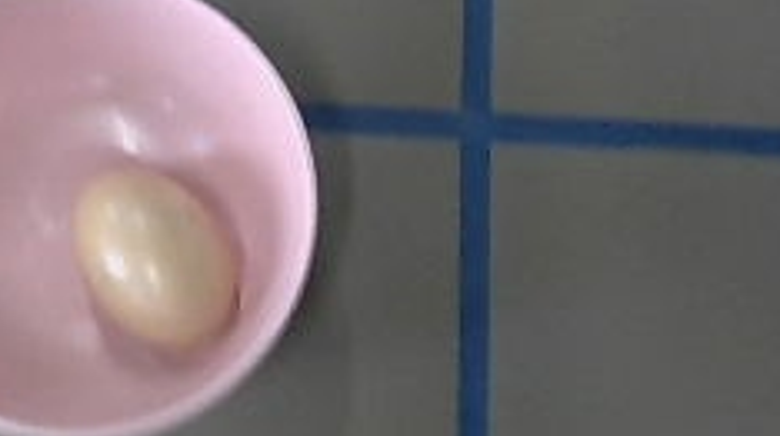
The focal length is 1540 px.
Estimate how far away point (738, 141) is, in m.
0.496
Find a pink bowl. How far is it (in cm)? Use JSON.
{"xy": [48, 78], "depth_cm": 47.3}
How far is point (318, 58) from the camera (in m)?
0.498
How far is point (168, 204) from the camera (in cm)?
46.0
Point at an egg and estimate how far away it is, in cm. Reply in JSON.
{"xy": [151, 247], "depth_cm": 45.2}
